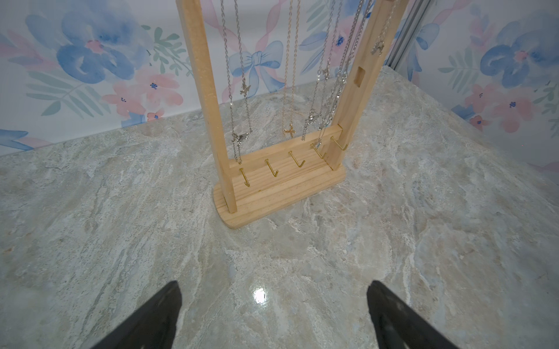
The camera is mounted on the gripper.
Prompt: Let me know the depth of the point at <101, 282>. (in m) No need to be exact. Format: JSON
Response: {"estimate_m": 0.26}

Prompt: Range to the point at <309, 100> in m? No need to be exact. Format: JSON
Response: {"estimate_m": 0.53}

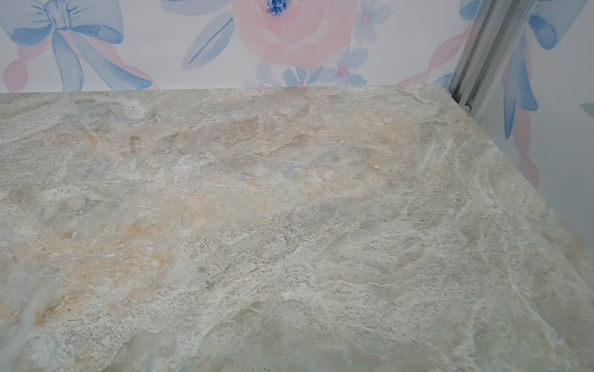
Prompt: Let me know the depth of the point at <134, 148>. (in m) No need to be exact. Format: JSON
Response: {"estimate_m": 0.31}

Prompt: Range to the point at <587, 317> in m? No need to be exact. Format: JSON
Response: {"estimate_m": 0.22}

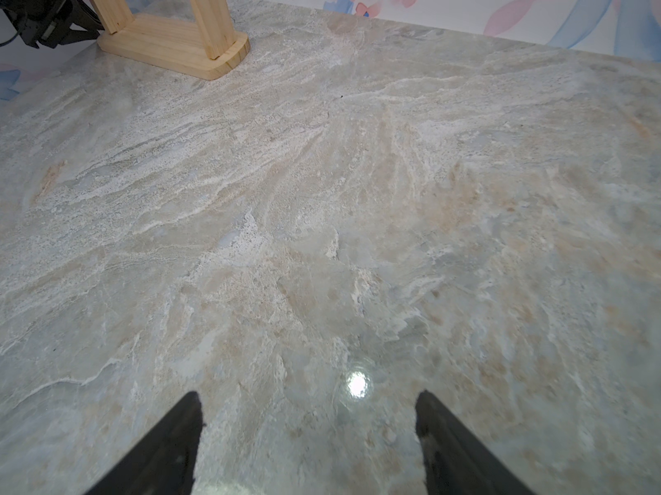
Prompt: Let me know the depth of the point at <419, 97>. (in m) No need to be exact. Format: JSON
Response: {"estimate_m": 0.31}

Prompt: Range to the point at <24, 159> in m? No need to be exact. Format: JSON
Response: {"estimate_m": 0.30}

